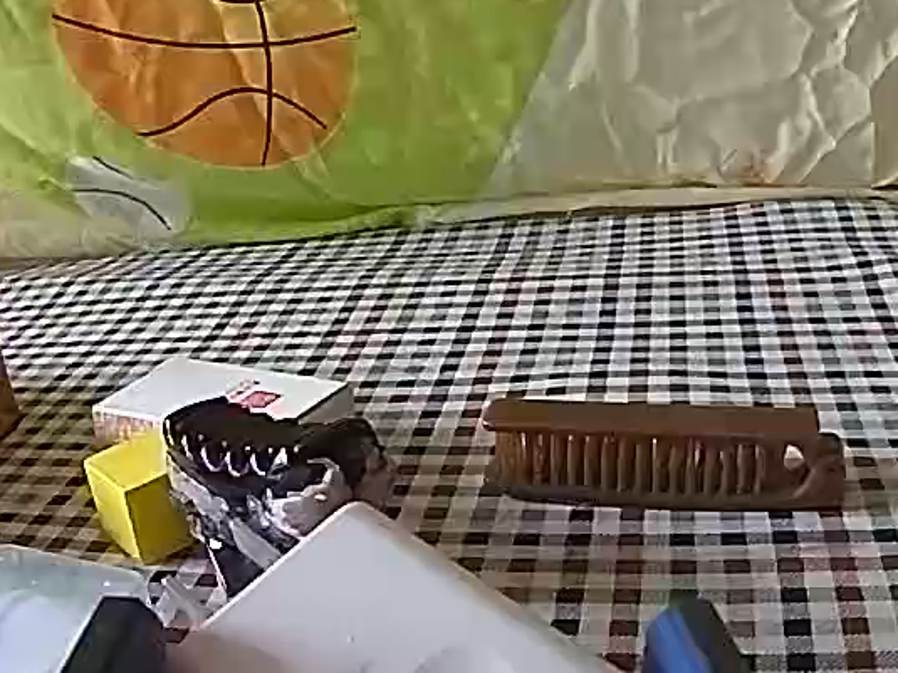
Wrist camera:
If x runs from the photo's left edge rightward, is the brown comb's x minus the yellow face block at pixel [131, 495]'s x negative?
no
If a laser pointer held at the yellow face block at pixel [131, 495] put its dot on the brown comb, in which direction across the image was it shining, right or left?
right
